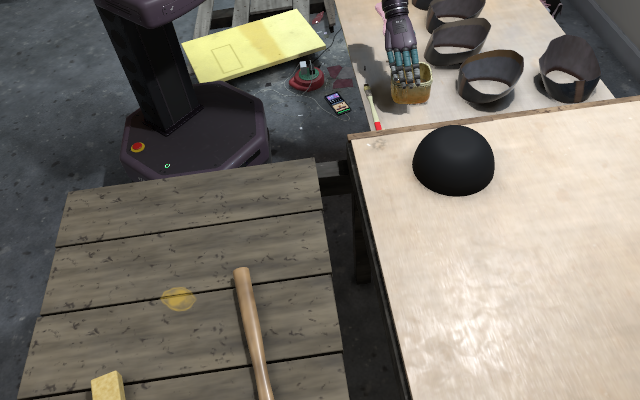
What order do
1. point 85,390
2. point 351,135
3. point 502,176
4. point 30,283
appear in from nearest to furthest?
point 85,390 → point 502,176 → point 351,135 → point 30,283

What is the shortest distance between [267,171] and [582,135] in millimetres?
711

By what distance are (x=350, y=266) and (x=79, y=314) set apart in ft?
3.01

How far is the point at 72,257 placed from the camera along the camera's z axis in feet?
3.51

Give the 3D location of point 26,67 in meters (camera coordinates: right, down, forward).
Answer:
(-1.478, -0.667, 2.584)

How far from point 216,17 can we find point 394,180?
75.66 inches

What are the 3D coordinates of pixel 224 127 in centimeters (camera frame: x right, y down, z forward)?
(-33.7, -25.6, 181.0)

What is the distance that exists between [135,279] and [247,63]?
150.0 centimetres

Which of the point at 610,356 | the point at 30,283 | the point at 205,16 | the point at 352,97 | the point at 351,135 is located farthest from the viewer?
the point at 205,16

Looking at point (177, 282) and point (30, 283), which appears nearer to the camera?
point (177, 282)

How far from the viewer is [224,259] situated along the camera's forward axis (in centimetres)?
104.1

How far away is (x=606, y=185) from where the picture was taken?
3.437ft

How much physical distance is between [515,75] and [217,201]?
2.747 ft

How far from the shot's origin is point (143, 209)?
44.90 inches

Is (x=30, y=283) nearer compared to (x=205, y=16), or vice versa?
(x=30, y=283)

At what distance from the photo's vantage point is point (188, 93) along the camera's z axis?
1803 mm

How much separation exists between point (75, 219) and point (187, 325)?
1.299ft

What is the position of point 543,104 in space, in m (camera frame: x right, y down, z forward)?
(0.577, -0.246, 1.324)

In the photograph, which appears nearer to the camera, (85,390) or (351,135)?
(85,390)

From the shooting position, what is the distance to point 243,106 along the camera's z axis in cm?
187.6

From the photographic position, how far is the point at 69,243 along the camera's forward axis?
109.5 centimetres

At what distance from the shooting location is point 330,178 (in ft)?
4.07

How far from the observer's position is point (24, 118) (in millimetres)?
2326
